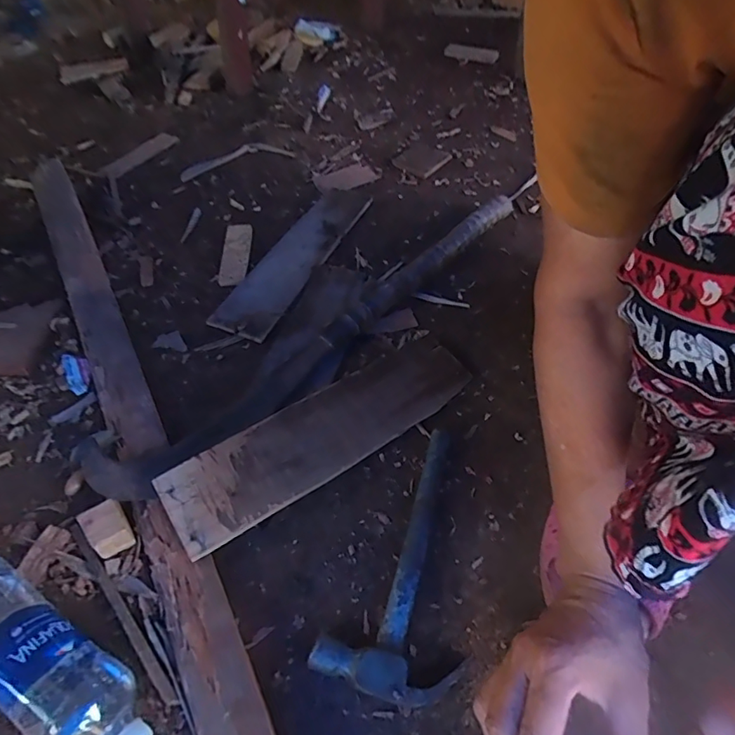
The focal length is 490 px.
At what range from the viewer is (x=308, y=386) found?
0.538 metres

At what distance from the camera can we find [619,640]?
0.296 m

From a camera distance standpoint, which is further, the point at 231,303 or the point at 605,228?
the point at 231,303

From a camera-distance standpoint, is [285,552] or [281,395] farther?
[281,395]

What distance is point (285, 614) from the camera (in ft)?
1.367

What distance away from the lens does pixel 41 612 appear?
37.7 centimetres

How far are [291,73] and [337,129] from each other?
274 mm

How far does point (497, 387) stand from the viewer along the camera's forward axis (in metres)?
0.557

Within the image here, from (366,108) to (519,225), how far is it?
451 mm

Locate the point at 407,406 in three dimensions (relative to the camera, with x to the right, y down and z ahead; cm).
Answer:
(4.2, 4.1, 52.0)

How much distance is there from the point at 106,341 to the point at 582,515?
1.781 feet

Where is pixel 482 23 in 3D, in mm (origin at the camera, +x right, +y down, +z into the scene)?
(293, -874, 1247)

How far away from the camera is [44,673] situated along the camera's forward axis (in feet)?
1.117

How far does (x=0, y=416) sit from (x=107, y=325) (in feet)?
0.492

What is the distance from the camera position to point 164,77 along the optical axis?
1106 millimetres

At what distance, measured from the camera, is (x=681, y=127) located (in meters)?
0.228

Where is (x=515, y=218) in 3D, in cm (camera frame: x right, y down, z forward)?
(23.0, -23.1, 76.1)

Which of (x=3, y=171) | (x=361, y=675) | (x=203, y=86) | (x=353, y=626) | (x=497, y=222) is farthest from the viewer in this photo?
(x=203, y=86)

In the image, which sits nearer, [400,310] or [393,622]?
[393,622]

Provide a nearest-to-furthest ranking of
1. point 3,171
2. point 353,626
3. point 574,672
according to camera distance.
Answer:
point 574,672 → point 353,626 → point 3,171

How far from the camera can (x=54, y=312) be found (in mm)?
636

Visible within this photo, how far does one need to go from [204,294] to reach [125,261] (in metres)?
0.152

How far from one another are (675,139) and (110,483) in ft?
1.626
